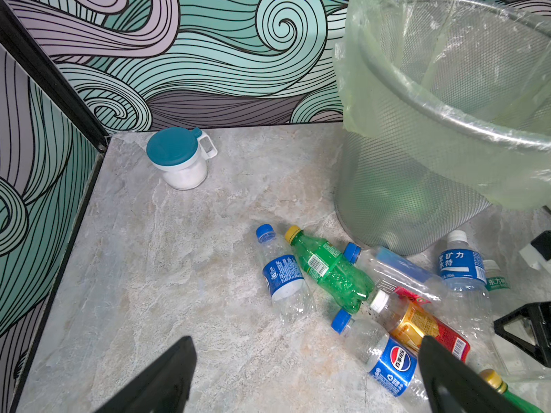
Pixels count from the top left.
> Approaching the blue cap @ (173, 144) to sweep it over to the green bottle @ (338, 277): come at it from the right or left, in camera terms?
left
> Which of the blue cap @ (173, 144) or the green bottle @ (338, 277) sits with a smaller gap to the image's lower border?
the green bottle
> Would a rule saying the gripper must be to the right of the green bottle @ (338, 277), in the camera's view, be satisfied?
no
